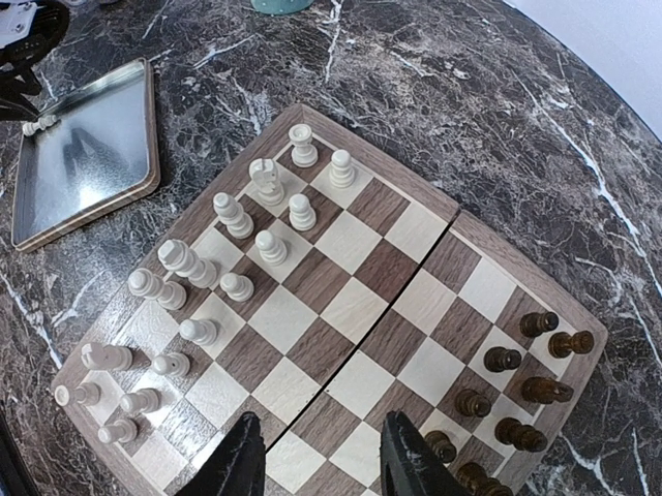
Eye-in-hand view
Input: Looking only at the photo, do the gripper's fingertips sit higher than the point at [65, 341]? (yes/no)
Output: no
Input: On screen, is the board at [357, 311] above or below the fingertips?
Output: above
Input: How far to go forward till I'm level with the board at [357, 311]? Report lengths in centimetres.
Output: 10.5 centimetres
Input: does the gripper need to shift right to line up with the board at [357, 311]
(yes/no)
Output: yes
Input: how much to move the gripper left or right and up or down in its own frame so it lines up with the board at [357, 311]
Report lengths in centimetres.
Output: right: 2.0 centimetres / down: 3.3 centimetres
